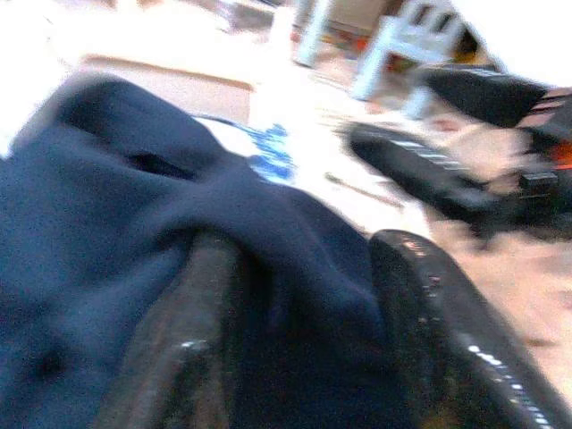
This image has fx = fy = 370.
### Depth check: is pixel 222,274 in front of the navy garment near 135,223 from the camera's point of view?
yes

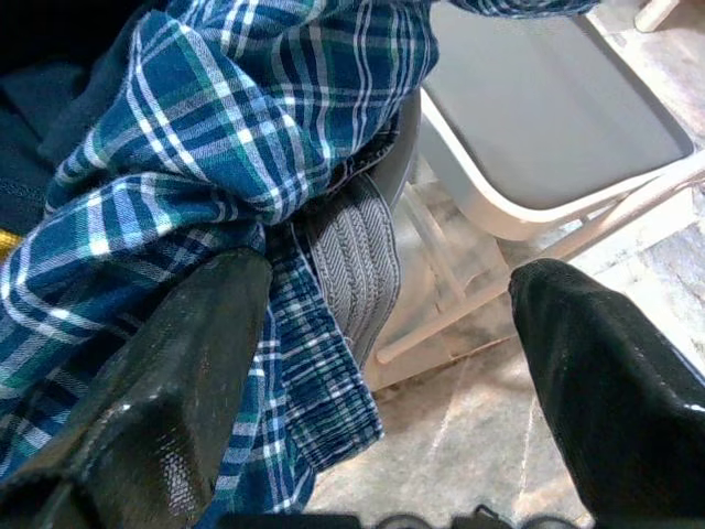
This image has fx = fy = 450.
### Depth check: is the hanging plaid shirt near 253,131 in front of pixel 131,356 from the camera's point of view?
no

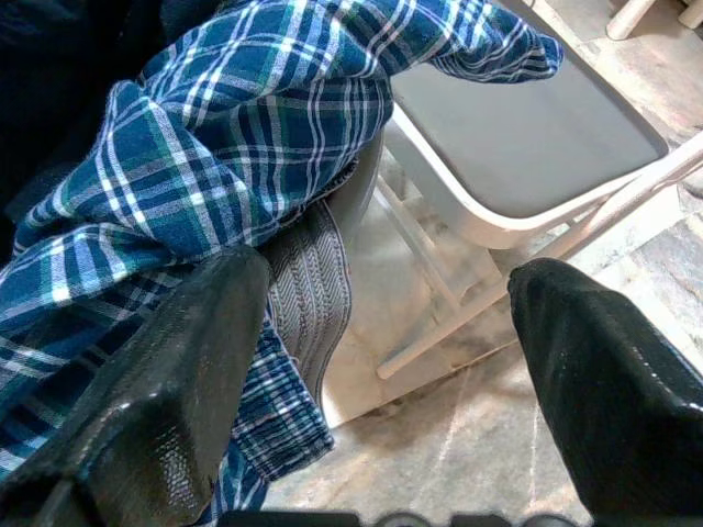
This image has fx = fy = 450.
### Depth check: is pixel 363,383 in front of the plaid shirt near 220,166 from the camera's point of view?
no

